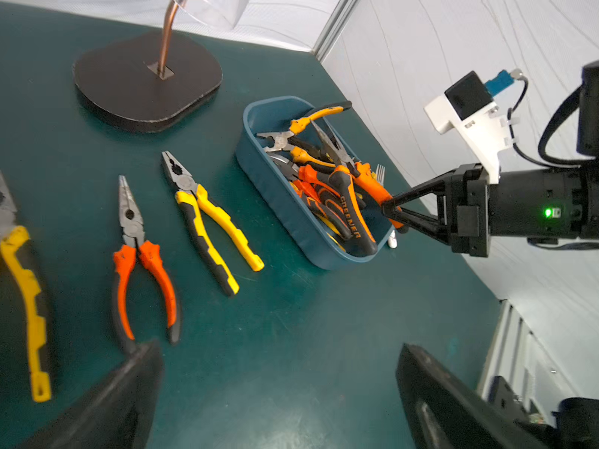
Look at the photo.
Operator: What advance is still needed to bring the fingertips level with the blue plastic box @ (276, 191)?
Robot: 0.234 metres
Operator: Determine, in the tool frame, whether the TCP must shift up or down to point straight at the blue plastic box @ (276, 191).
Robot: down
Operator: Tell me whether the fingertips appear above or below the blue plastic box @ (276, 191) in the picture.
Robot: below
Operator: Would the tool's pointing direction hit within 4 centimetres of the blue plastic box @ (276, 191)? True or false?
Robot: true
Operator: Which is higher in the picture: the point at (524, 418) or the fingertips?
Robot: the fingertips
